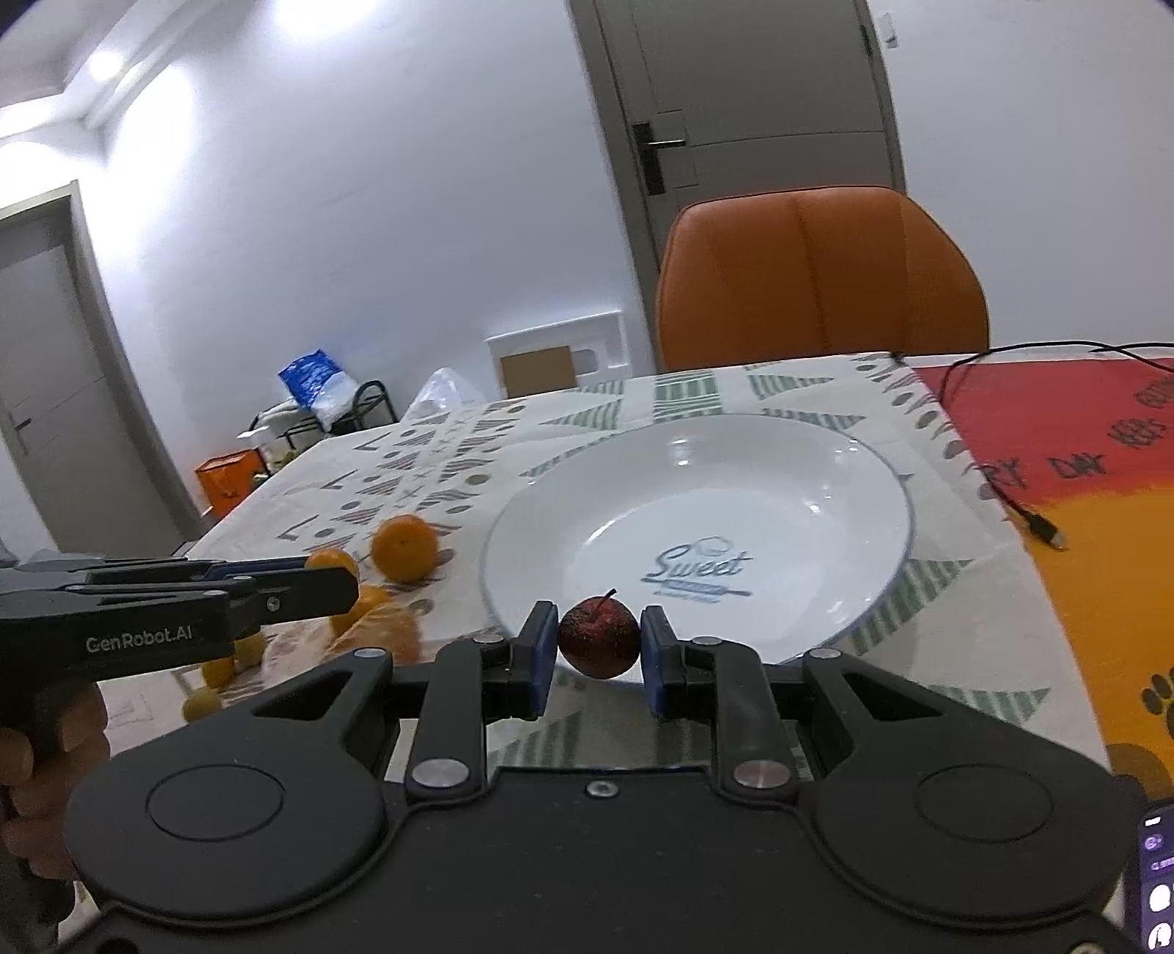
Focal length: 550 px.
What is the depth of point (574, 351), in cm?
172.4
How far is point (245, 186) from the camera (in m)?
1.553
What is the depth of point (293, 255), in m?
1.690
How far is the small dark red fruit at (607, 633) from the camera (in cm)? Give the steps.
Real span ≈ 1.9 cm
Edges: (567, 660), (634, 616)
Span in pixels = √((634 - 567)² + (660 - 616)²) = 80 px
Depth = focal length · real span / span in pixels = 550 · 1.9 / 80 = 13.1 cm
